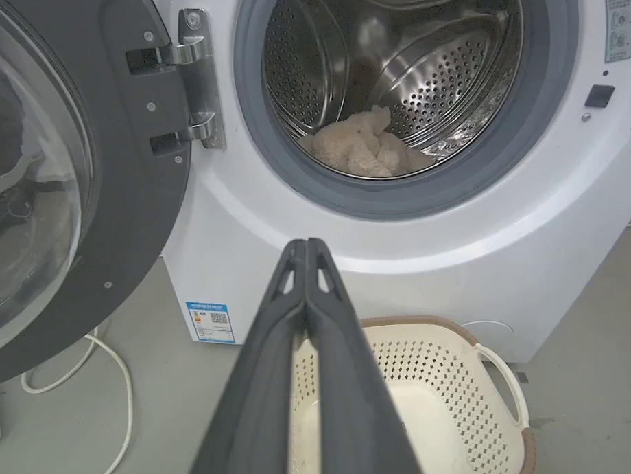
Question: the depth at point <556, 276>?
Answer: Close to 18.0 inches.

Question: Which is at less depth: point <371, 282> or point <583, 153>?
Answer: point <583, 153>

Question: which one is more distant point <125, 126> or point <594, 117>
Answer: Point <594, 117> is the farther one.

